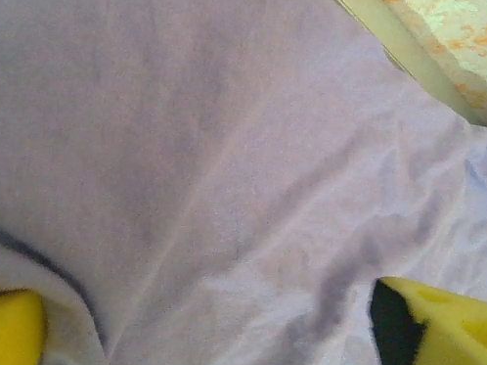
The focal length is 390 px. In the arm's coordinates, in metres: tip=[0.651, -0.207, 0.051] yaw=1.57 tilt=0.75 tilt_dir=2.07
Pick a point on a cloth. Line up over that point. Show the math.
Cloth: at (151, 134)
Spot straight below the gripper: (153, 268)
Error right in the picture: about 0.001 m
Error up in the picture: about 0.039 m
Picture right, in the arm's axes = (cos(yaw), sin(yaw)) = (cos(1.57), sin(1.57)) = (0.001, 1.000)
Picture up, in the arm's axes = (-sin(yaw), cos(yaw)) = (-1.000, 0.001)
Move = error right * picture right + error up * picture up = 0.001 * (0.001, 1.000) + 0.039 * (-1.000, 0.001) = (-0.039, 0.001) m
Goal = tip + move = (0.651, -0.207) + (-0.039, 0.001) = (0.612, -0.206) m
Length of the move = sqrt((-0.039)^2 + 0.001^2) = 0.039 m
Lined up before the move (within 0.02 m)? 0.039 >= 0.02, so no
